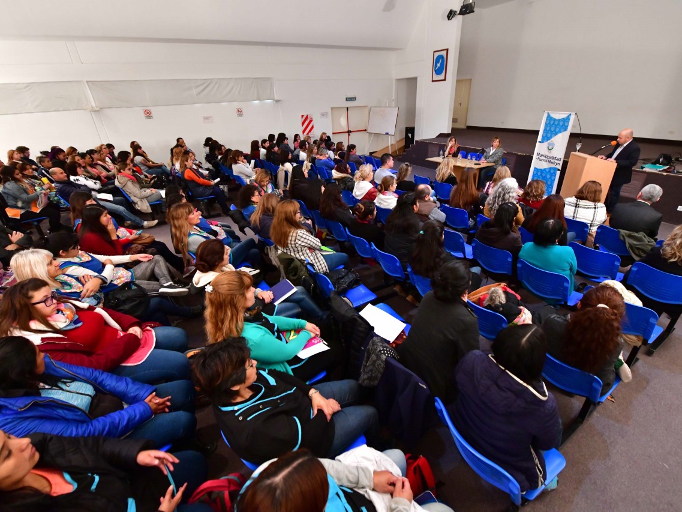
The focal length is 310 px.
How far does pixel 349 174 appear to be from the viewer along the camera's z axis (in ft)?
20.0

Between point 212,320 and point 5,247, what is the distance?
121 inches

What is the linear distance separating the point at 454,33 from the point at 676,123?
5.83 metres

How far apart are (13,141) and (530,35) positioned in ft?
44.5

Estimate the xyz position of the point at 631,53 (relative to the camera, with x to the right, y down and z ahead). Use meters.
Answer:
(6.90, -4.80, 7.07)

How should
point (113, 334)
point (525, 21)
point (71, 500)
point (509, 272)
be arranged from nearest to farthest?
point (71, 500) → point (113, 334) → point (509, 272) → point (525, 21)

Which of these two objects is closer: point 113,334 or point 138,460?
point 138,460

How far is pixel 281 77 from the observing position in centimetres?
954

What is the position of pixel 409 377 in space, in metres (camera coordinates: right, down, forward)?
(0.35, 0.62, 1.56)

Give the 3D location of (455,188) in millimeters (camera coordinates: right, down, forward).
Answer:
(1603, -945, 4245)

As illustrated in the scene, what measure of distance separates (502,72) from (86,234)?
11698 millimetres

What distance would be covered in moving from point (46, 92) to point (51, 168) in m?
3.46

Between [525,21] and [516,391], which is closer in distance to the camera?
[516,391]

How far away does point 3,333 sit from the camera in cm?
165

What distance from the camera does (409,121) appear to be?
1311cm

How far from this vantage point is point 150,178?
260 inches

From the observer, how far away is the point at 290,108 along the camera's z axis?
10056 millimetres

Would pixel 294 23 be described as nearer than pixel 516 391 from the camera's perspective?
No

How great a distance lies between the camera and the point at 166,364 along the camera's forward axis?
79.3 inches

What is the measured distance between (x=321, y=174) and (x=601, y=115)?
24.8ft

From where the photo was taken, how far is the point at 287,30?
8.21 metres

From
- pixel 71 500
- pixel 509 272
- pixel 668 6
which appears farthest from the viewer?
pixel 668 6

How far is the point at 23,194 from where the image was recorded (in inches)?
182
